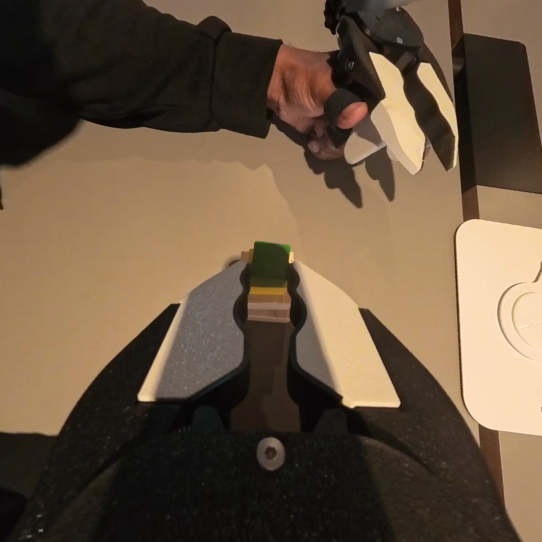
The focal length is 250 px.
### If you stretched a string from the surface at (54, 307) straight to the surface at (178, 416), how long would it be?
About 26.9 cm.

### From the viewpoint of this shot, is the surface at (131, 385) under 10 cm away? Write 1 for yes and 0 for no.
1

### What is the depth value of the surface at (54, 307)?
About 24.4 cm.

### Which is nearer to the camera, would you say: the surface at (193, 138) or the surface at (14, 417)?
The surface at (14, 417).

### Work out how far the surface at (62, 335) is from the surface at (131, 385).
About 24.5 cm.

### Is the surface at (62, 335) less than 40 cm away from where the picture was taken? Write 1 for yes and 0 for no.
1

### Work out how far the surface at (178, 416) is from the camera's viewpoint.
About 5.9 cm.

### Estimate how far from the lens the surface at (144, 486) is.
About 4.2 cm.

